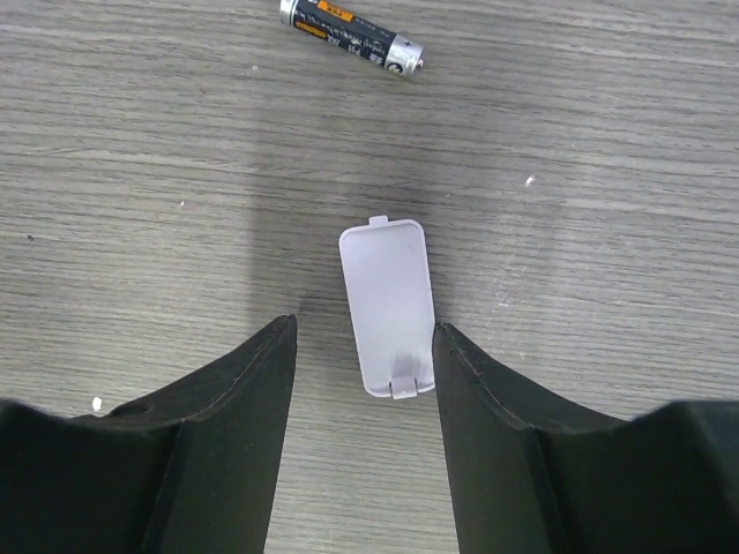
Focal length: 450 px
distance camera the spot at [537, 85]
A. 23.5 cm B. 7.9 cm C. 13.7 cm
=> C. 13.7 cm
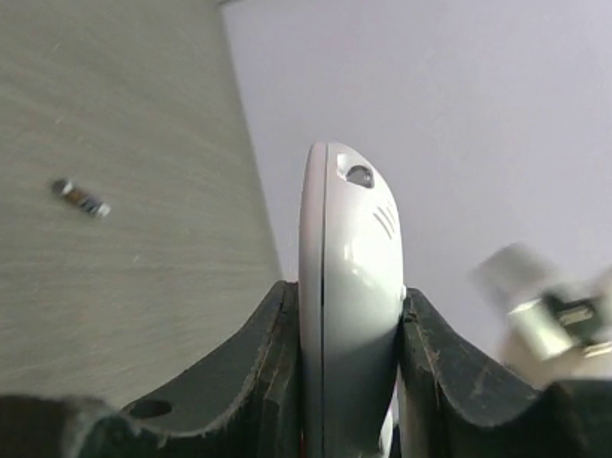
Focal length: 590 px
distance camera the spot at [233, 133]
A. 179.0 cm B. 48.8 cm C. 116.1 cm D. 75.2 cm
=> D. 75.2 cm
